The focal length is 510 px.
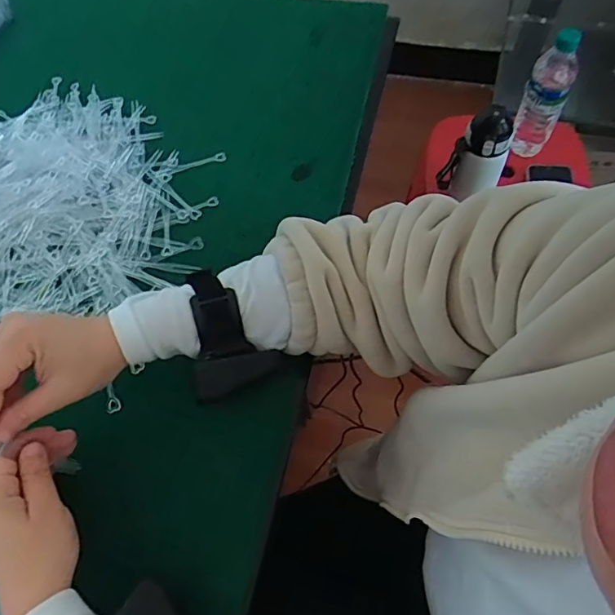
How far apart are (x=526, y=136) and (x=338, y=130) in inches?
12.96

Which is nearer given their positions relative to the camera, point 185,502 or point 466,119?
point 185,502

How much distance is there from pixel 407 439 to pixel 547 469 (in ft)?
0.836

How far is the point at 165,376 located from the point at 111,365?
0.123m

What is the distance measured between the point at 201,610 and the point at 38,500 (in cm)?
21.6

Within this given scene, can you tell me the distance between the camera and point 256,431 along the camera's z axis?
1.689 ft

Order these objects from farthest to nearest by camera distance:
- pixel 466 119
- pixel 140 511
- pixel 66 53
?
pixel 466 119 > pixel 66 53 > pixel 140 511

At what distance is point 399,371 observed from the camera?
1.413 feet

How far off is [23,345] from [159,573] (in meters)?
0.270

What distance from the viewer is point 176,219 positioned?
0.523 meters

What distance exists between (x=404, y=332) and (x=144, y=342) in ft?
0.636

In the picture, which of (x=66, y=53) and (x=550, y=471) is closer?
(x=550, y=471)

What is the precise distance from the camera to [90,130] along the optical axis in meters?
0.572

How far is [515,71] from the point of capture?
1197mm

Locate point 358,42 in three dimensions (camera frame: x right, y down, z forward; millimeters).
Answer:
(72, -375, 723)

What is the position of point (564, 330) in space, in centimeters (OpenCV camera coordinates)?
(13.5, 1.2, 26.8)

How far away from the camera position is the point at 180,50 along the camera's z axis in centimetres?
82.4

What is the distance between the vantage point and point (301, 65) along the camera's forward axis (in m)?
0.803

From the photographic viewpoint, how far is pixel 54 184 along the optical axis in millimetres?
522

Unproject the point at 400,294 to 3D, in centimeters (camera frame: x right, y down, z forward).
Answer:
(6.7, -1.0, 36.7)

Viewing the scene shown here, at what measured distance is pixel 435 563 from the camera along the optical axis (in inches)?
14.69

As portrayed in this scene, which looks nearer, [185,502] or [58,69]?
[185,502]

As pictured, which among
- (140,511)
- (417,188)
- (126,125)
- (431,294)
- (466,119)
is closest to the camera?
(431,294)
